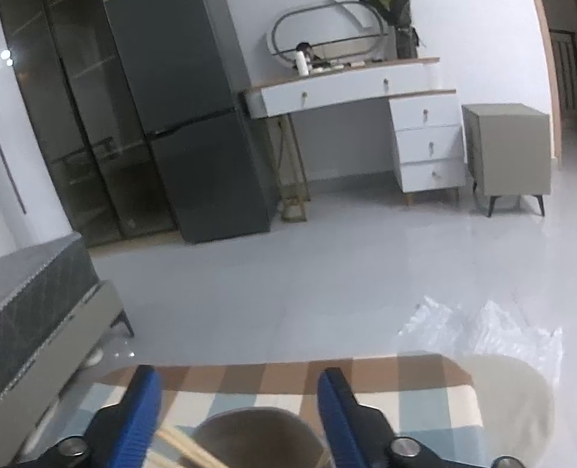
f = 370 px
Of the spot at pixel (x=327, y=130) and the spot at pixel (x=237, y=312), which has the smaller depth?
spot at pixel (x=237, y=312)
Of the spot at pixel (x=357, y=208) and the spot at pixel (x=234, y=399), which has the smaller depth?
spot at pixel (x=234, y=399)
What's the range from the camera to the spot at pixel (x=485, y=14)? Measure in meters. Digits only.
1.63
